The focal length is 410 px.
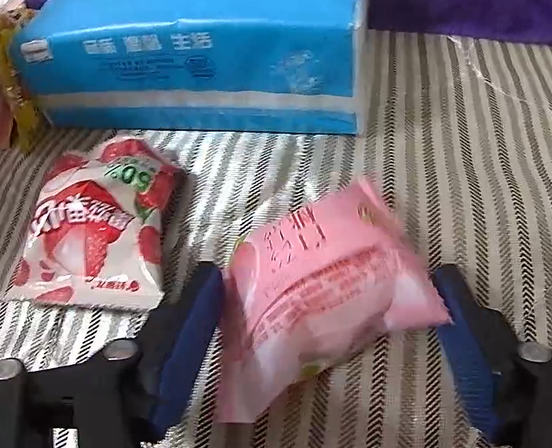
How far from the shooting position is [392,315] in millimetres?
97

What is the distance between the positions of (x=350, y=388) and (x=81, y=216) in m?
0.101

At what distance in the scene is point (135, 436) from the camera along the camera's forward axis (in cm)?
6.3

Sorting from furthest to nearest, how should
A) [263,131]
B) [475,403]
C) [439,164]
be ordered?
[263,131] > [439,164] > [475,403]

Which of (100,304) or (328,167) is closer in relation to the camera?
(100,304)

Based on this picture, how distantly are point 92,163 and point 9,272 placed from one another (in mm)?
62

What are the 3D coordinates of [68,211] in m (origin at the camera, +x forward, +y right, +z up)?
(0.131, -0.073, 0.002)

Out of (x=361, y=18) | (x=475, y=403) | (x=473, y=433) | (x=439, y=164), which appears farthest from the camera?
(x=439, y=164)

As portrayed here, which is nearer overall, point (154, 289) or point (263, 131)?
point (154, 289)

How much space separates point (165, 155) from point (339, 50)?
86mm

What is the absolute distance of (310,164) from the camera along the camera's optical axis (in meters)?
0.154

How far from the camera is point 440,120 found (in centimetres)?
15.9

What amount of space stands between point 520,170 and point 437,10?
0.101 metres

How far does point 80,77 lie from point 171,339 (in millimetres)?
125

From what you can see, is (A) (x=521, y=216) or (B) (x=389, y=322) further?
(A) (x=521, y=216)

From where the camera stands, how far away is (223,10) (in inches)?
4.85

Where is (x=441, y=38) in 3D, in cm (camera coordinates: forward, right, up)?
(19.0, 8.8, 9.9)

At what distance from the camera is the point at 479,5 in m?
0.171

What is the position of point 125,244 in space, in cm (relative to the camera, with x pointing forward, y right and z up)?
(12.7, -4.9, -0.8)

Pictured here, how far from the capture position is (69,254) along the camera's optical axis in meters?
0.130

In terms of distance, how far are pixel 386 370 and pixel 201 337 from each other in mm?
53

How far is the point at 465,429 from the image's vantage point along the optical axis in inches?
3.80

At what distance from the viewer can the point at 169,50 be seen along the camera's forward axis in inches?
5.30
